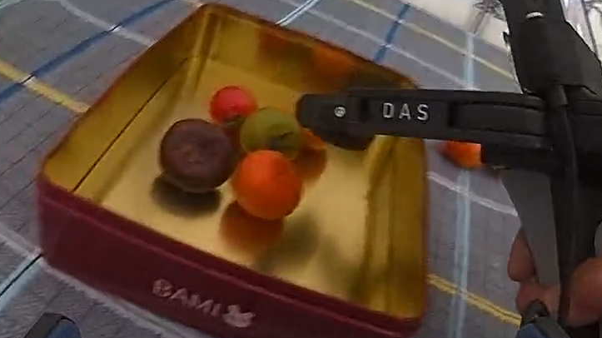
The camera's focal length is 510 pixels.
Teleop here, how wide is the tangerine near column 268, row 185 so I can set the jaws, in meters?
approx. 0.038 meters

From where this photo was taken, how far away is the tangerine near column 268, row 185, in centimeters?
approx. 27.0 centimeters

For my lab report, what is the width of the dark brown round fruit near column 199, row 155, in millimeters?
approx. 43 millimeters

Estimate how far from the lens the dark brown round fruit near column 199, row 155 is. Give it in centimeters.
approx. 27.5 centimeters

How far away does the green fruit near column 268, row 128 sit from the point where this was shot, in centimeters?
approx. 30.5 centimeters

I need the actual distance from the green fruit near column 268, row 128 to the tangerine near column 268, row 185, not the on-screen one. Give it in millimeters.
approx. 48 millimeters

